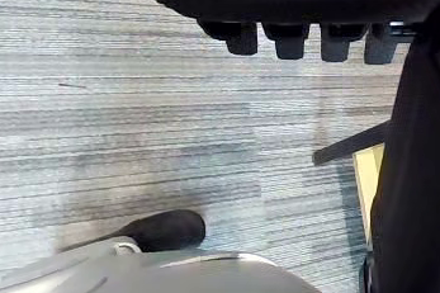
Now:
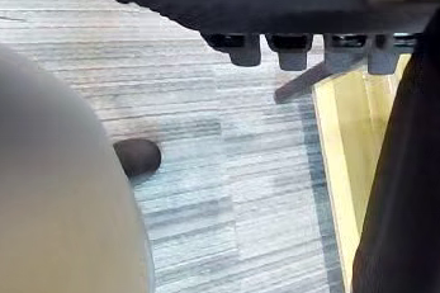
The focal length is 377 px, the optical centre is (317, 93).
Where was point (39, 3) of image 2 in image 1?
[99, 70]
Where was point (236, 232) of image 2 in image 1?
out of view
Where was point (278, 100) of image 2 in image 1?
[316, 162]
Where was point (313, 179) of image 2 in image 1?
[352, 244]
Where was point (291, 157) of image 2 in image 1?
[329, 221]
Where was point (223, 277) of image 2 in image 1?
out of view
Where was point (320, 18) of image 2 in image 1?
on the gripper
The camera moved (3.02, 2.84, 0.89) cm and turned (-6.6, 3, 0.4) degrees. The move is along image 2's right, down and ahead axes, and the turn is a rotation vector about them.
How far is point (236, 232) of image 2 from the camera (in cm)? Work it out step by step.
Match in image 1: out of view, so can't triangulate
Depth ≈ 56.0 cm
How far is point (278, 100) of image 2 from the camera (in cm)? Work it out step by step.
Match in image 1: (316, 162)
Lens distortion: small
With the camera's turn undone = (316, 162) rotated by (6.6, -3, -0.4) degrees = (297, 118)
Disparity in x = 297 − 278 = 19 px
Pixels from centre = 297 − 317 = -20 px
Depth = (focal length × move right − pixels from centre × move ahead) ÷ disparity = (377 × 3.02 − (-20) × 0.89) ÷ 19 = (1138.54 − (-17.8)) ÷ 19 = 1156.34 ÷ 19 = 60.9 cm
